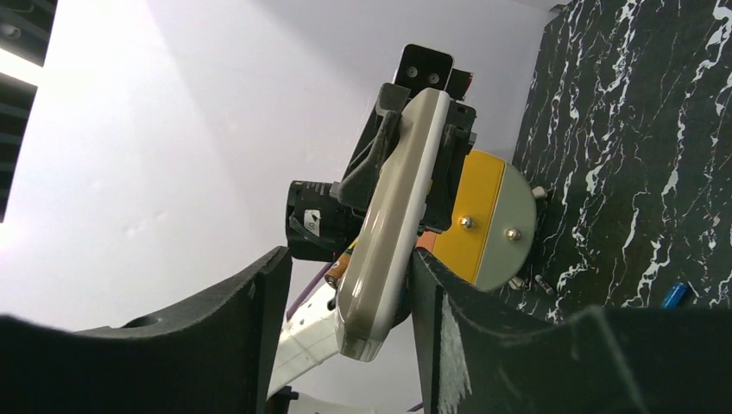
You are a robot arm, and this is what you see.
In terms of depth, which comes first from the camera: the surface at (85, 155) or the surface at (606, 195)?
Answer: surface at (606, 195)
The surface at (118, 116) — depth? Report lengths in centimetres. Digits only.
Answer: 71.6
What's the depth to the surface at (105, 184)? Report lengths in centimetres. Digits only.
Answer: 72.1
What distance is the surface at (322, 43) from the camera at? Report lengths in centimetres. Digits only.
Answer: 74.8
